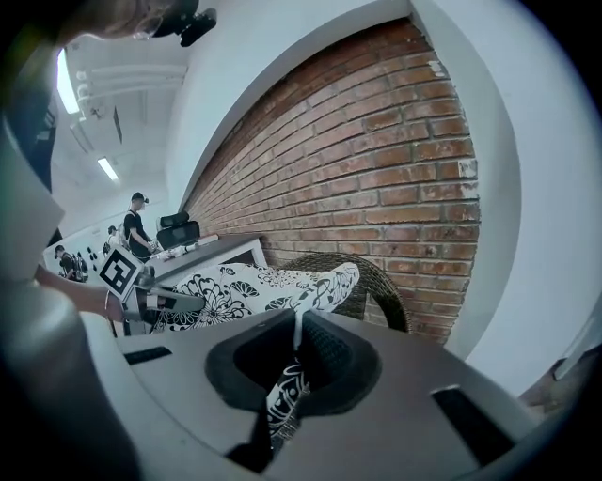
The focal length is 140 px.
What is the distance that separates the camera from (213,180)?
1159mm

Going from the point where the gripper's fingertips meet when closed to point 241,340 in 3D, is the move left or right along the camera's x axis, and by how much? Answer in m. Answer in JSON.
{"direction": "left", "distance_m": 0.023}

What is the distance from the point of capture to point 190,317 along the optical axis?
0.21m

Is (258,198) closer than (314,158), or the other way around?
(314,158)

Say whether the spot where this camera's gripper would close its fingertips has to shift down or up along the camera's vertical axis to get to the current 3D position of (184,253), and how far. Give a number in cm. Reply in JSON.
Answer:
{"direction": "down", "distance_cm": 4.6}

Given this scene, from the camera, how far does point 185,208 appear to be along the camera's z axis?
2.52 m

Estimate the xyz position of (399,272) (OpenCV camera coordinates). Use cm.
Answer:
(35.4, 12.2, 44.1)

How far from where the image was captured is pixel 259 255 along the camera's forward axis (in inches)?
34.26

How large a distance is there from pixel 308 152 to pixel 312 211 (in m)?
0.24

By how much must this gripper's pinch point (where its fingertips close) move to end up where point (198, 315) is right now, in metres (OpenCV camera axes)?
(-0.189, 0.096, 0.116)

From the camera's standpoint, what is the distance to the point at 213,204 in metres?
1.31

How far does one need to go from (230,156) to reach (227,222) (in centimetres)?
57.8

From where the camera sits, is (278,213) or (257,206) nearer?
(278,213)

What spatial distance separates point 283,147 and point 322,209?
33.5cm

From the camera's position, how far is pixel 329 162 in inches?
18.73

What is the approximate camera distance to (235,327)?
7.3cm

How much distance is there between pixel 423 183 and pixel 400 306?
34.1 cm

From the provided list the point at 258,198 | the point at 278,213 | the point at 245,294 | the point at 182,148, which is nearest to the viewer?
the point at 245,294

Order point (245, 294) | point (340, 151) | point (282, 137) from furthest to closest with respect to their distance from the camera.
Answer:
point (282, 137) > point (340, 151) > point (245, 294)

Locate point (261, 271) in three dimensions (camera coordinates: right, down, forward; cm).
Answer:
(-8.2, 7.2, 29.8)

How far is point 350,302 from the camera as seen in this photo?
0.45 meters

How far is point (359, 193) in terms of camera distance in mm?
449

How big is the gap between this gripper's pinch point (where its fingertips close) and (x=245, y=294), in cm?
20.9

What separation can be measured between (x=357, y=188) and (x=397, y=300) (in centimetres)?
35.9

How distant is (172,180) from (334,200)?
3.11m

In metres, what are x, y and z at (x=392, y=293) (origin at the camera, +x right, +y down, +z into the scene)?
(0.235, 0.139, 0.311)

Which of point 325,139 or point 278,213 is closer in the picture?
point 325,139
